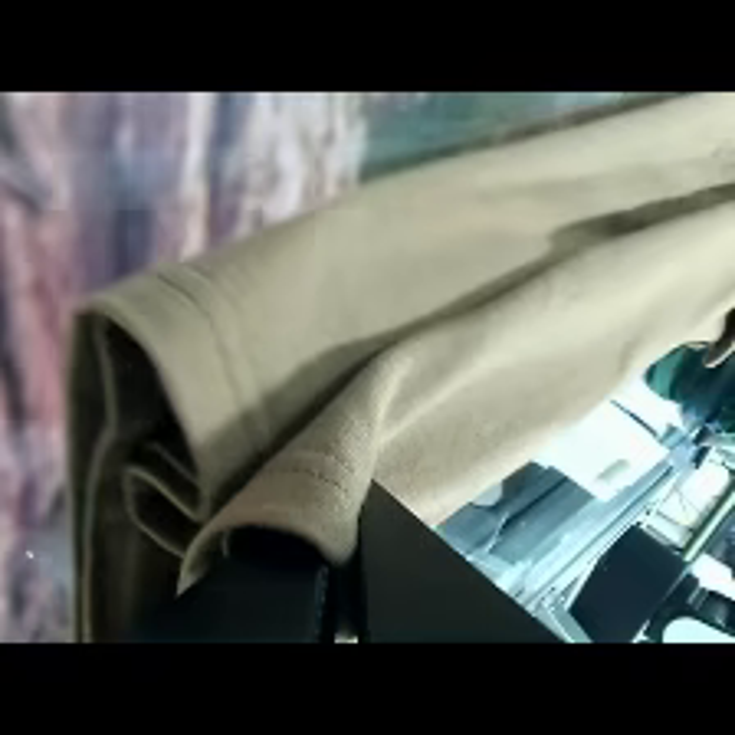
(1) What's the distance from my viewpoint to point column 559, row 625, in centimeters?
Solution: 68.4 centimeters
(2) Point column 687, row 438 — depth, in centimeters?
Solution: 92.4 centimeters
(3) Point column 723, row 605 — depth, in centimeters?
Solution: 82.1 centimeters
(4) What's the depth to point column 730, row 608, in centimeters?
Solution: 82.1 centimeters
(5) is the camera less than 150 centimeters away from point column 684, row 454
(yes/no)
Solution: Yes
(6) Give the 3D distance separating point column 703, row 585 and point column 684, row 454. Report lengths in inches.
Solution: 7.3 inches
